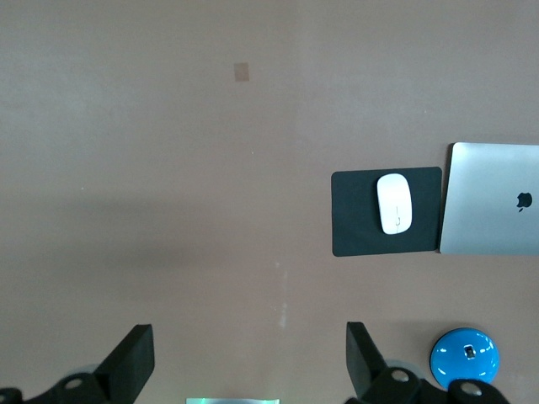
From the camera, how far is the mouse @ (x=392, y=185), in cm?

58.8cm

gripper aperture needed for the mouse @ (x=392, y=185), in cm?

5.9cm

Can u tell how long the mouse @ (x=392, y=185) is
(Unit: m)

0.113m

